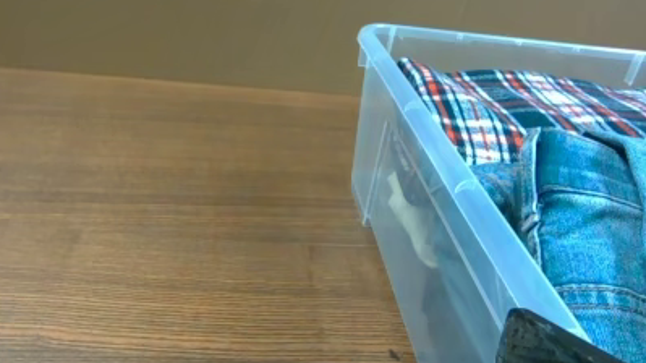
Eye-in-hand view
**If the robot picked up the container at pixel (429, 193), which horizontal direction would it need to carry it to reach the blue cloth at pixel (638, 217)?**
right

**Which way should the gripper move sideways to get away from the plaid cloth at pixel (486, 104), left or right?**
left

**The plaid cloth at pixel (486, 104) doesn't move, so does the blue cloth at pixel (638, 217) have to travel farther from the camera or closer to the camera to get to it?**
farther

**gripper goes 90 mm forward, fingertips past the container at pixel (429, 193)? True or false?**
false

